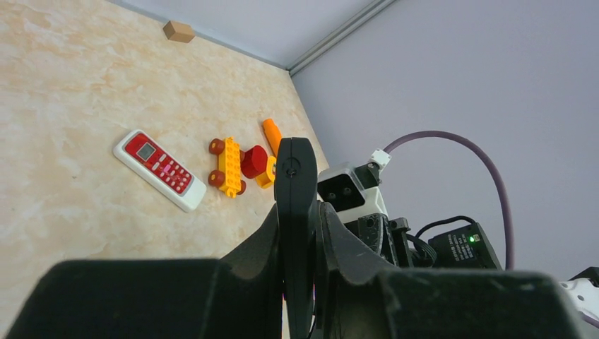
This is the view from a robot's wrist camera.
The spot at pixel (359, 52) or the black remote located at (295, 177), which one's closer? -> the black remote located at (295, 177)
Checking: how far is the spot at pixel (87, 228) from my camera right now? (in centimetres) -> 33.3 centimetres
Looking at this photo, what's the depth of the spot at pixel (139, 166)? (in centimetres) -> 40.0 centimetres
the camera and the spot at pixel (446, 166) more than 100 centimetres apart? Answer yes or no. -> no
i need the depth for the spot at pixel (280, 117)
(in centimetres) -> 78.5 centimetres
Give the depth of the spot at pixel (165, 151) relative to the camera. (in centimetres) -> 44.1 centimetres
